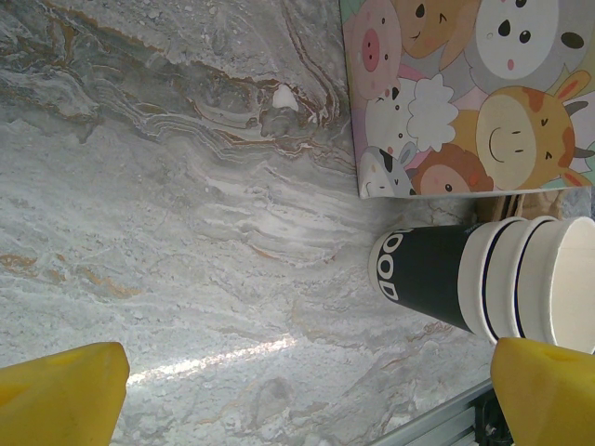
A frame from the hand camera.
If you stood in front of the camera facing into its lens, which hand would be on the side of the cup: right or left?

Left

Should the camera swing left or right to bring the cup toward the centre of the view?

Right

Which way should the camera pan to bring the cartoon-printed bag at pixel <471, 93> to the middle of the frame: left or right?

Right

